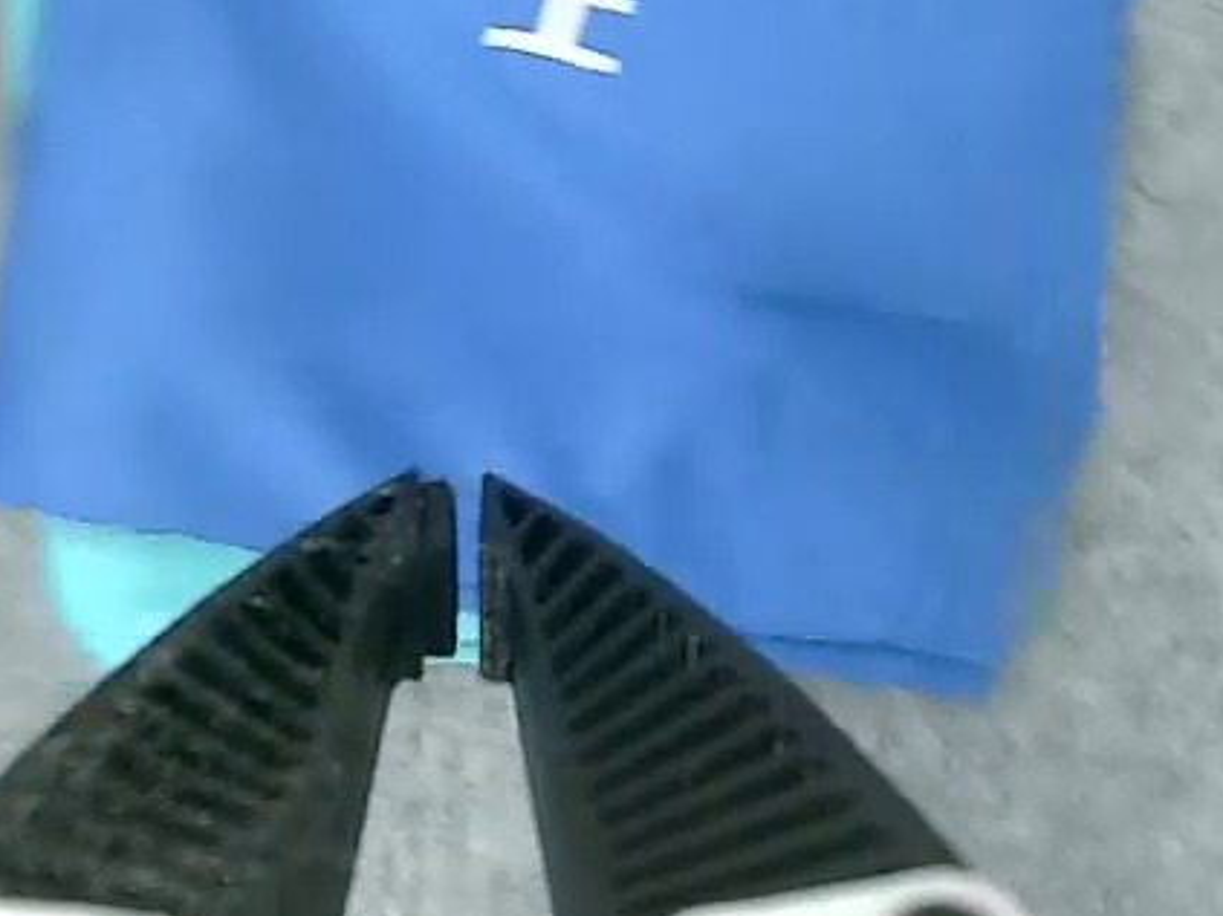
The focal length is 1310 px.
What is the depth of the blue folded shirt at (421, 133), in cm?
23.4
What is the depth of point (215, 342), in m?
0.21
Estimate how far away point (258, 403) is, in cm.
21.3
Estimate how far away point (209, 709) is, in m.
0.10
